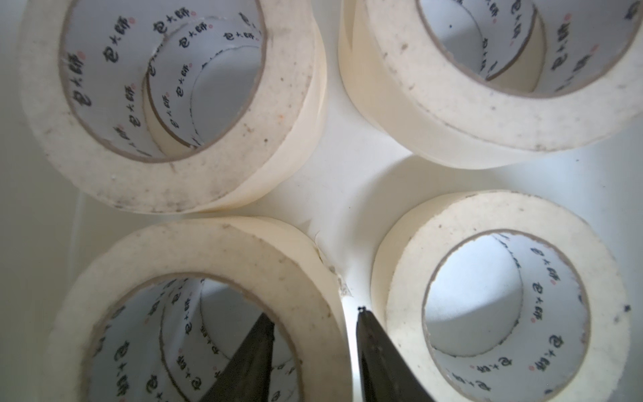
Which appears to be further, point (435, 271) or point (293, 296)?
point (435, 271)

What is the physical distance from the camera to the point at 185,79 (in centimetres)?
14.8

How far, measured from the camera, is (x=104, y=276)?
0.267ft

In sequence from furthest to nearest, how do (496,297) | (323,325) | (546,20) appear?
(496,297)
(546,20)
(323,325)

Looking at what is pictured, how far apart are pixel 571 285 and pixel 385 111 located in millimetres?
124

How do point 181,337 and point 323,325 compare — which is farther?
point 181,337

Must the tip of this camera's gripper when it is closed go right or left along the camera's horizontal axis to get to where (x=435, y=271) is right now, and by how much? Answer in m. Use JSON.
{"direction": "right", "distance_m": 0.057}

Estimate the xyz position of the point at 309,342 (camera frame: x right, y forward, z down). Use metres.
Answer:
(-0.003, 0.077, 0.047)

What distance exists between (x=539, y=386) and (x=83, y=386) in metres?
0.198

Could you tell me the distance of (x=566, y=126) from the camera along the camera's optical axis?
0.252ft

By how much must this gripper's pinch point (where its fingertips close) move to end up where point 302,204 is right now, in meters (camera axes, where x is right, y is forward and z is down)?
(-0.012, 0.057, -0.046)

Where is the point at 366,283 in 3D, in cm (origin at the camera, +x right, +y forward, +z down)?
(3.1, 14.8, 5.3)

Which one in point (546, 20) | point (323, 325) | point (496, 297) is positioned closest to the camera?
point (323, 325)

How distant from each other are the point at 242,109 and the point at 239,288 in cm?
6.0

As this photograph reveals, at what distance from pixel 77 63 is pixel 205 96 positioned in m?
0.070

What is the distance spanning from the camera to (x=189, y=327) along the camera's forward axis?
138 mm

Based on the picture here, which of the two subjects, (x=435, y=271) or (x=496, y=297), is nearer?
(x=435, y=271)

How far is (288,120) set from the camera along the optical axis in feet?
0.263

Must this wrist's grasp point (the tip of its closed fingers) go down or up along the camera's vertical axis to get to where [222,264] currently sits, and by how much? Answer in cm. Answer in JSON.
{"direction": "up", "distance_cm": 2.8}

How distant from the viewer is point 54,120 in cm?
8.5

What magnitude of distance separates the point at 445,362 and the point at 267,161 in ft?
0.494

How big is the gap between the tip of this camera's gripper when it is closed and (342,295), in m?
0.053

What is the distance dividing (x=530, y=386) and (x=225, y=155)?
0.581ft

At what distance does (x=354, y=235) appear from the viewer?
0.490ft

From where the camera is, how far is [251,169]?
0.264ft

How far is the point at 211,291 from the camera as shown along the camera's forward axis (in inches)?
6.00

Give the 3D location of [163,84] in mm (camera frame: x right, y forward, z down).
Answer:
(-91, 132, -62)
